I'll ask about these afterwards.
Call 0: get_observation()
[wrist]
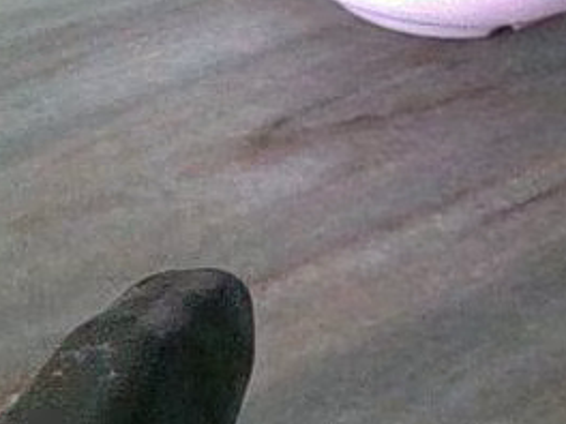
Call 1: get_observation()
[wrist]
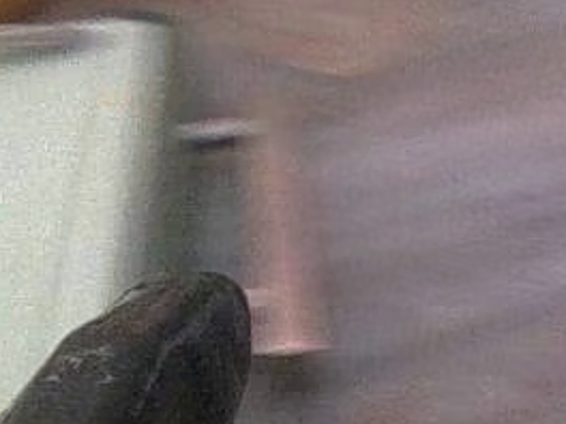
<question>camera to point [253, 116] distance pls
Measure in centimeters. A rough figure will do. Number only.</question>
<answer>29</answer>
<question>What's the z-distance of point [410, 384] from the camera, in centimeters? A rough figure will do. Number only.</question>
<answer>20</answer>
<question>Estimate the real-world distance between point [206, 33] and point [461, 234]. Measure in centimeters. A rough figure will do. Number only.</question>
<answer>18</answer>
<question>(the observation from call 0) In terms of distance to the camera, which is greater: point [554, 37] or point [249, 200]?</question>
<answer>point [554, 37]</answer>
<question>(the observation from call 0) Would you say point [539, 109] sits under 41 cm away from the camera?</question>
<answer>yes</answer>
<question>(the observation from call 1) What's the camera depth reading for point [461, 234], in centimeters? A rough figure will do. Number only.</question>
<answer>24</answer>
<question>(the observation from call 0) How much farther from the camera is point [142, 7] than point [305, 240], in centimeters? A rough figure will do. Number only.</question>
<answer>7</answer>
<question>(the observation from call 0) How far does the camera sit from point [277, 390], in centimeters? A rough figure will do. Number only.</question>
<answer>14</answer>
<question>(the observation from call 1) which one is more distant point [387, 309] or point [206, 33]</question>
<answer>point [206, 33]</answer>
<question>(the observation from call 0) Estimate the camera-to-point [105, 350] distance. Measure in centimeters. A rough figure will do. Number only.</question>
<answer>8</answer>
